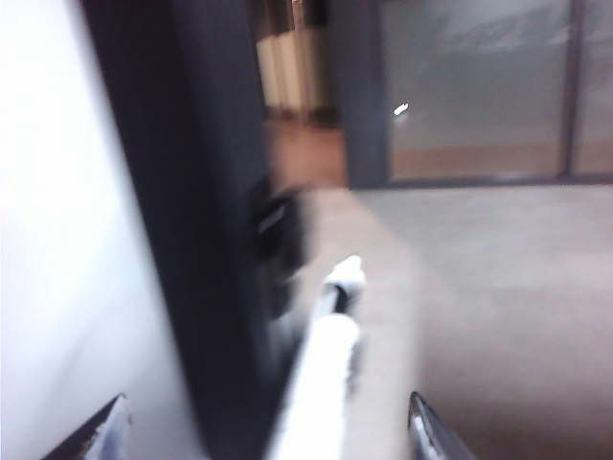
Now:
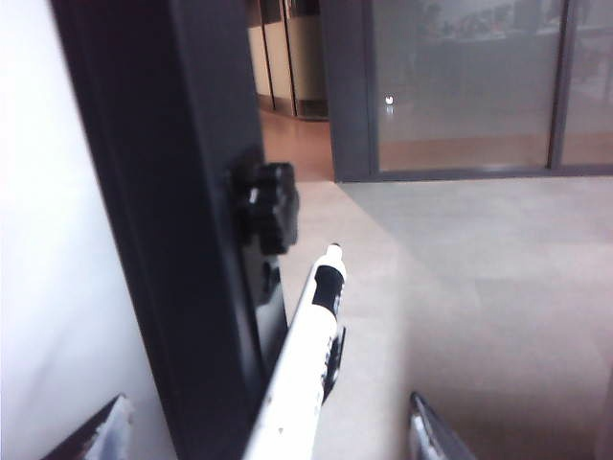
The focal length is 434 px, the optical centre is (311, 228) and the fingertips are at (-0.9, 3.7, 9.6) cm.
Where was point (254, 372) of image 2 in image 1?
[268, 379]
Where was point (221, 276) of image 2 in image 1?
[236, 295]
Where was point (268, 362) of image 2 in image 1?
[281, 370]
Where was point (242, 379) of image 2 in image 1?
[257, 386]
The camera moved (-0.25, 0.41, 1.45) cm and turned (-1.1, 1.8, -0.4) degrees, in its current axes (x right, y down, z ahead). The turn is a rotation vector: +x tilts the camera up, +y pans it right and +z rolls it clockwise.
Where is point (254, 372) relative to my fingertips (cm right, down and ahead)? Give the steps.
Match in image 1: (268, 379)
Lens distortion: small
Corrected for the turn = (268, 379) rotated by (1.1, -1.8, 0.4) degrees = (253, 370)
Disparity in y = 370 - 372 = -2 px, too small to triangulate
Depth by eye: about 12.7 cm
Right of the camera = (x - centre x) * depth / focal length = (254 - 311) * 12.7 / 434 = -1.7 cm
Down from the camera = (y - centre y) * depth / focal length = (372 - 228) * 12.7 / 434 = 4.2 cm
From the fingertips = (right, down, depth) - fingertips = (-1.7, 4.2, 12.7) - (-0.9, 3.7, 9.6) = (-0.8, 0.5, 3.1) cm
Would closing now pinch that exact spot? no
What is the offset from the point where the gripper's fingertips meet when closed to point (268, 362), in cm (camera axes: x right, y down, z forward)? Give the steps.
Match in image 1: (281, 370)
Lens distortion: small
Corrected for the turn = (281, 370) rotated by (1.1, -1.8, 0.4) degrees = (267, 361)
Disparity in x = 267 - 268 = -1 px, too small to triangulate
Depth by eye: about 13.6 cm
Right of the camera = (x - centre x) * depth / focal length = (268 - 311) * 13.6 / 434 = -1.3 cm
Down from the camera = (y - centre y) * depth / focal length = (362 - 228) * 13.6 / 434 = 4.2 cm
From the fingertips = (right, down, depth) - fingertips = (-1.3, 4.2, 13.6) - (-0.9, 3.7, 9.6) = (-0.4, 0.5, 4.0) cm
Would closing now pinch that exact spot? no
